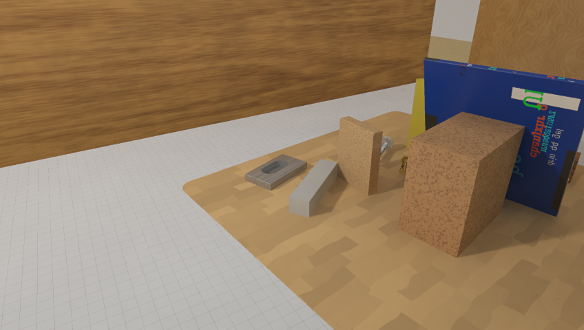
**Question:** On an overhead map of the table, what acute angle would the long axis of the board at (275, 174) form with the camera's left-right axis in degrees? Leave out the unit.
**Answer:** 52

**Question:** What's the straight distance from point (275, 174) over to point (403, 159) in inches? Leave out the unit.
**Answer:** 6.2

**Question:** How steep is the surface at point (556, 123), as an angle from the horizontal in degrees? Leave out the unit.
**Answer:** 72

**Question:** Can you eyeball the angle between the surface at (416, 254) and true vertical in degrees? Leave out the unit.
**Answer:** 90

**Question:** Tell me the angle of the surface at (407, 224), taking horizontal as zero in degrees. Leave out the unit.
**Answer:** 90

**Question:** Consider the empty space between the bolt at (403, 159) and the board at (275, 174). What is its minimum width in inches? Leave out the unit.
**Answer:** 4.2

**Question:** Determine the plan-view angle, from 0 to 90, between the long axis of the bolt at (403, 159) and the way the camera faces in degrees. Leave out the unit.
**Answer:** 25

